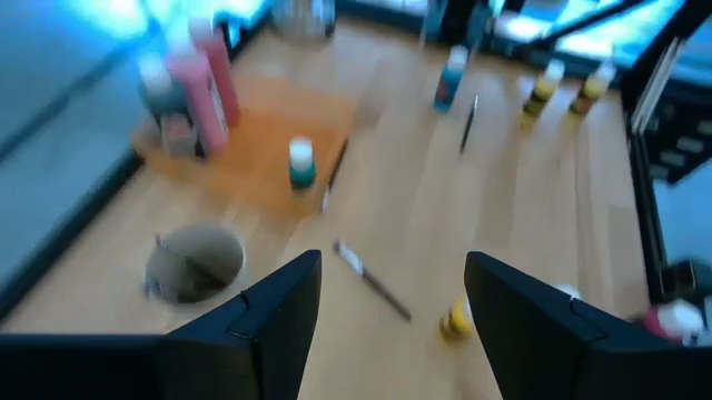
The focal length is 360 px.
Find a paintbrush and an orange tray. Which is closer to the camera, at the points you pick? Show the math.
Paintbrush: pixel (345, 251), depth ~ 46.3 cm
Orange tray: pixel (287, 111), depth ~ 57.5 cm
Compare the depths: 46.3 < 57.5
Closer: paintbrush
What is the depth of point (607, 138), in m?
0.632
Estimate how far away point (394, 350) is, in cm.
40.3
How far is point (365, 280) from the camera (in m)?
0.447
